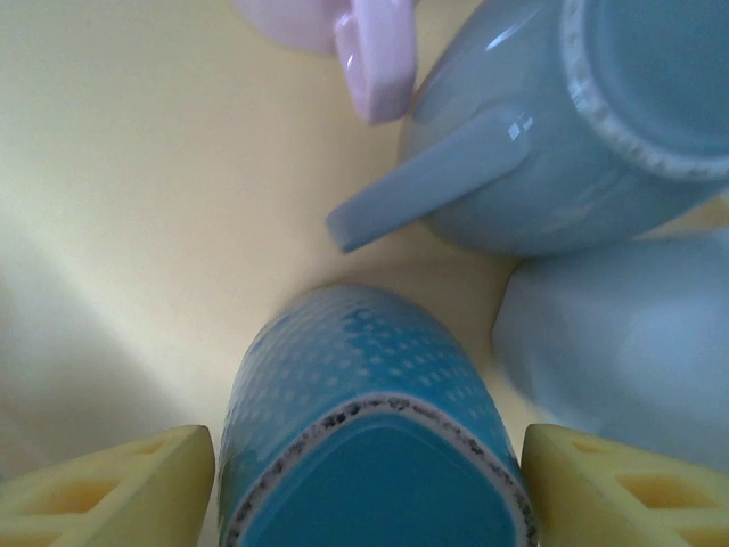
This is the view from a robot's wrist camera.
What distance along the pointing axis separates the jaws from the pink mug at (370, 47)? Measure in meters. Approximately 0.064 meters.
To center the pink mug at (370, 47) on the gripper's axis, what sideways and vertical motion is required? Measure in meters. Right 0.001 meters, then up 0.076 meters.
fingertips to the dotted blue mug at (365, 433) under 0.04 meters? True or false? True.
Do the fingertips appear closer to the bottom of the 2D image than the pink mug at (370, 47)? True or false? True.
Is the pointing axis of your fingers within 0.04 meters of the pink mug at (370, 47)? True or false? False.
